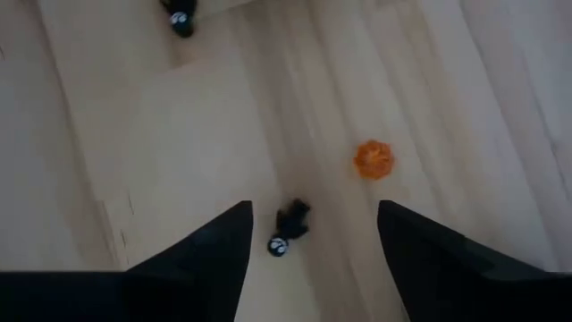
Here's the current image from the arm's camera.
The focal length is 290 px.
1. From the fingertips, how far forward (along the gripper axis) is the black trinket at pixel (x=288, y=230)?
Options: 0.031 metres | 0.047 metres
0.047 metres
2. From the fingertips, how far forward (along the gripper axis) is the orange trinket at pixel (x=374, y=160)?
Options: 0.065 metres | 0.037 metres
0.065 metres
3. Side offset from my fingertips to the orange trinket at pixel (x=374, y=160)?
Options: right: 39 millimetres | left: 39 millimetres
right: 39 millimetres
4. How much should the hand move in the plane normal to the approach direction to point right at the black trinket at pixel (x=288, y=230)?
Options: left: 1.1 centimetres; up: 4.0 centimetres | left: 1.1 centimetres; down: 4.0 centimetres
left: 1.1 centimetres; down: 4.0 centimetres
